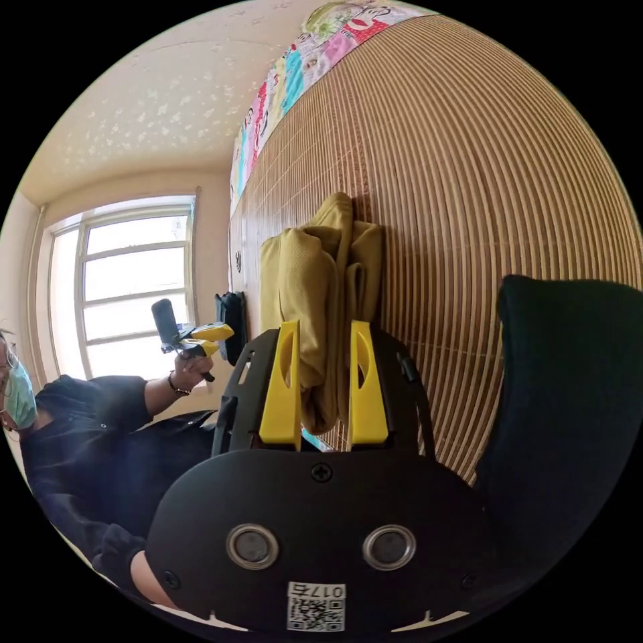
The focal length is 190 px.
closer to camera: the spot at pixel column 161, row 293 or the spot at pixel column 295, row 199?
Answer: The spot at pixel column 295, row 199.
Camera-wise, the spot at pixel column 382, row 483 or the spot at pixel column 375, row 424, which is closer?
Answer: The spot at pixel column 382, row 483.
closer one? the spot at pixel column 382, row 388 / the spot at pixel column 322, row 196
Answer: The spot at pixel column 382, row 388.
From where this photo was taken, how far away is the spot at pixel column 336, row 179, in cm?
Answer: ~22.9 centimeters.
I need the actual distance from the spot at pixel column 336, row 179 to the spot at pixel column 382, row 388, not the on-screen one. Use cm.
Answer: ~29.4 centimeters.
